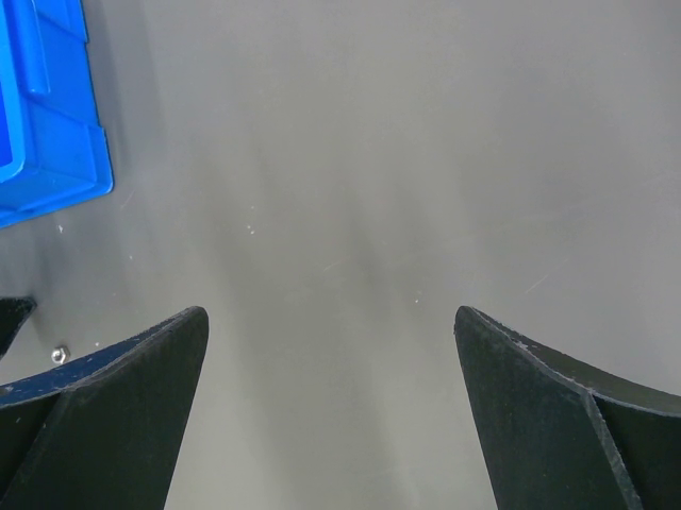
If the robot turns its camera a little to the right, does the blue tray located at (55, 167) move toward the middle of the view?
Answer:
no
Turn this picture through a half turn: is the small nut located at (60, 355) then on the left or right of it?
Answer:
right
